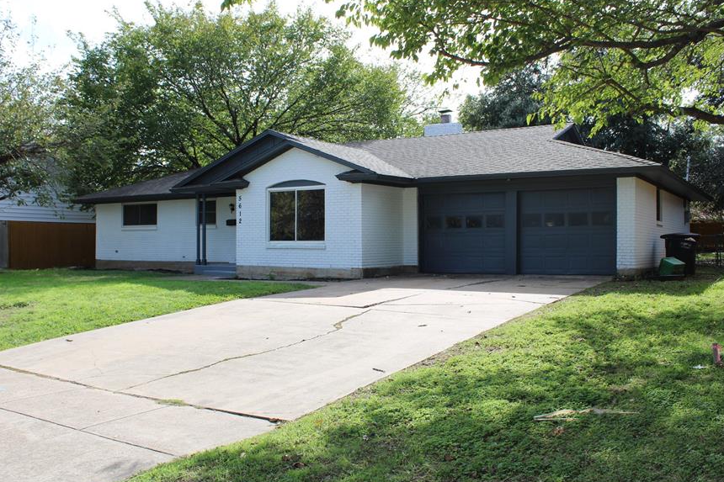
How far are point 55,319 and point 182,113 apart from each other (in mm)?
18709

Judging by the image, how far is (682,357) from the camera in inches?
236

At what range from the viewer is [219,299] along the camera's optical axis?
40.3 feet

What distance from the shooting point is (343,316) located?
32.6 ft

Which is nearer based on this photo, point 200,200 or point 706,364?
point 706,364

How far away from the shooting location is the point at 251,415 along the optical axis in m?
5.52

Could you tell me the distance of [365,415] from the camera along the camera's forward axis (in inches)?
202

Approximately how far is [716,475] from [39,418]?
523 centimetres

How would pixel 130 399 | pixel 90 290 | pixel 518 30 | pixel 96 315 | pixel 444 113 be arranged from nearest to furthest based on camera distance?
1. pixel 130 399
2. pixel 518 30
3. pixel 96 315
4. pixel 90 290
5. pixel 444 113

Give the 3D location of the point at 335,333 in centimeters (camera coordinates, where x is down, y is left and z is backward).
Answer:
(126, 36, -872)

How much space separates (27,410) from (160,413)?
1.34 metres

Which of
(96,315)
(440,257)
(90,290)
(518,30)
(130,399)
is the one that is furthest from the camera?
(440,257)

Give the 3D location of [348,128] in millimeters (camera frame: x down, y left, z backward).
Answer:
(-5364, 670, -30536)

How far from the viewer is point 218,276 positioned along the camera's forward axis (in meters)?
18.8

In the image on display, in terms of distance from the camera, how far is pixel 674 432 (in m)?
4.22

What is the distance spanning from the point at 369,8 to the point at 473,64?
154 cm

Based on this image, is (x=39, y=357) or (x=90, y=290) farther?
(x=90, y=290)

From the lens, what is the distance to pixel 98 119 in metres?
22.1

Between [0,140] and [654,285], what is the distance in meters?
18.1

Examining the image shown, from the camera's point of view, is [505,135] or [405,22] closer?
[405,22]

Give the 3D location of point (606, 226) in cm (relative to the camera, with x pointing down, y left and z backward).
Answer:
(-34, -585, -1565)

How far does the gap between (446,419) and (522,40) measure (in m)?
4.84

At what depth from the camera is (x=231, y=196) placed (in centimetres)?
2048
